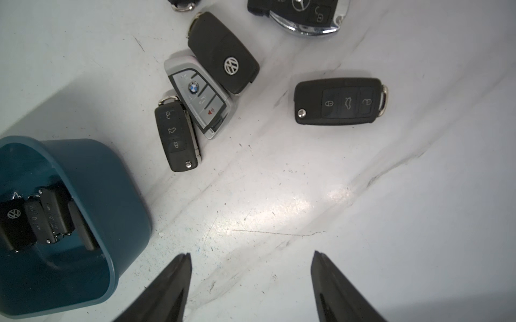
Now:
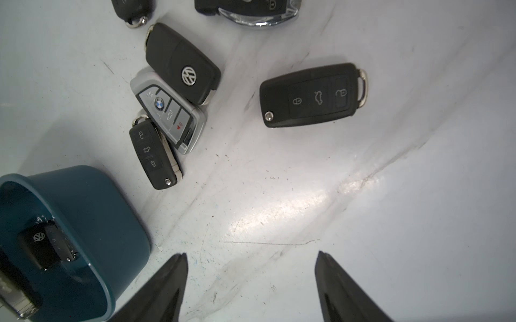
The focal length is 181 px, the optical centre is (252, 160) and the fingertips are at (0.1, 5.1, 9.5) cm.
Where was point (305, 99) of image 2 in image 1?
[336, 102]
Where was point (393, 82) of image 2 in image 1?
[406, 100]
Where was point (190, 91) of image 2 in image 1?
[229, 80]
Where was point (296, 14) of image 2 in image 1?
[337, 30]
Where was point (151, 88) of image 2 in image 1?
[188, 71]
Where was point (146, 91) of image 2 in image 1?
[181, 73]
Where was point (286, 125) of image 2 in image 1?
[315, 124]
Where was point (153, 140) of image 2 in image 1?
[180, 122]
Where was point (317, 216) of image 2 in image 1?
[326, 210]
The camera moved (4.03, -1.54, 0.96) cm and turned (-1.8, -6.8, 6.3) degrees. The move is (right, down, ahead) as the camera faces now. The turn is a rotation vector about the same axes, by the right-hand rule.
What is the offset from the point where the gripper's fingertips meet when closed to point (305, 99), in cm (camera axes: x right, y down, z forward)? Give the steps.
Same point in image 1: (336, 102)
Lens distortion: small
Without the rotation = (336, 102) rotated by (1.8, 6.8, -6.3) degrees = (357, 81)
Shift in x = 357 - 305 = 52 px
Pixels from centre = 357 - 252 = 105 px
Depth = (focal length * move right - pixels from centre * move ahead) / shift = (181 * 4.03 - 105 * 0.96) / 52 = (729.43 - 100.8) / 52 = 628.63 / 52 = 12.1 cm
Right of the camera ~ 3.5 cm
Down from the camera ~ -3.9 cm
From the fingertips = (right, down, depth) - fingertips = (3.5, -3.9, 12.1) - (0.1, 5.1, 9.5) = (3.4, -9.0, 2.6) cm
Between the fingers? no
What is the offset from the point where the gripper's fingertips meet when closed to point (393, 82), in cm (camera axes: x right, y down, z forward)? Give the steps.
Same point in image 1: (406, 100)
Lens distortion: small
Without the rotation = (406, 100) rotated by (1.8, 6.8, -6.3) degrees = (441, 66)
Shift in x = 441 - 393 = 48 px
Pixels from centre = 441 - 252 = 189 px
Depth = (focal length * move right - pixels from centre * move ahead) / shift = (181 * 4.03 - 189 * 0.96) / 48 = (729.43 - 181.44) / 48 = 547.99 / 48 = 11.4 cm
Right of the camera ~ 8.9 cm
Down from the camera ~ -4.6 cm
From the fingertips = (right, down, depth) - fingertips = (8.9, -4.6, 11.4) - (0.1, 5.1, 9.5) = (8.8, -9.7, 1.9) cm
Between the fingers? no
